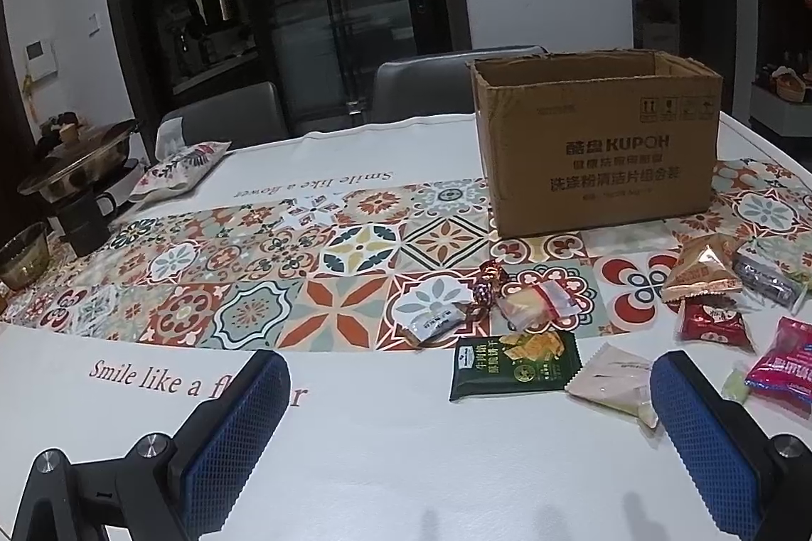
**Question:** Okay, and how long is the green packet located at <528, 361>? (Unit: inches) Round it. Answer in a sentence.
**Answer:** That's around 4 inches.

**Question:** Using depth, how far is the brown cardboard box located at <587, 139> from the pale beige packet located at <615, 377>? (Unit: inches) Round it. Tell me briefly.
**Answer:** Straight line: 8 inches.

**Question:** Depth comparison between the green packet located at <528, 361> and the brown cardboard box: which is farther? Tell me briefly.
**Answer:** The brown cardboard box.

